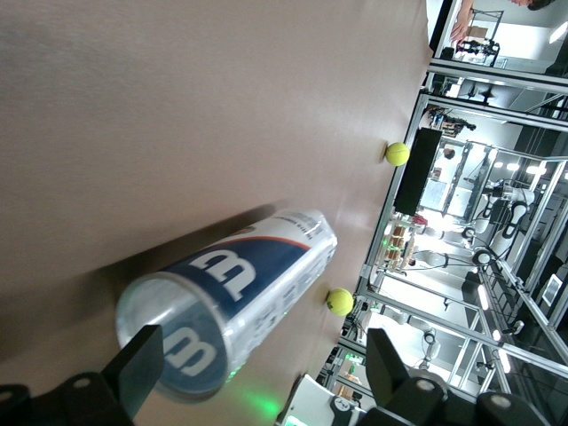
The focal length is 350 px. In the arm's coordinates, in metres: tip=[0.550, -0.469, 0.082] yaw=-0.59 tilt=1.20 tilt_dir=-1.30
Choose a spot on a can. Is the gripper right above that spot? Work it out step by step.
Can: pixel (244, 287)
Where the gripper would land: (218, 324)
Gap right in the image ≈ 0.025 m
Gap up in the image ≈ -0.001 m
Image right, in the arm's axes = (cos(yaw), sin(yaw)) = (cos(-0.59), sin(-0.59)) = (0.831, -0.556)
Image up, in the arm's axes = (-sin(yaw), cos(yaw)) = (0.556, 0.831)
Move = gap right × image right + gap up × image up = 0.025 × (0.831, -0.556) + (-0.001) × (0.556, 0.831) = (0.020, -0.015) m
Target = tip + move = (0.550, -0.469) + (0.020, -0.015) = (0.570, -0.484) m
Distance to move = √(0.020² + (-0.015)²) = 0.025 m
Lined up (within 0.02 m)? 0.025 ≥ 0.02, so no
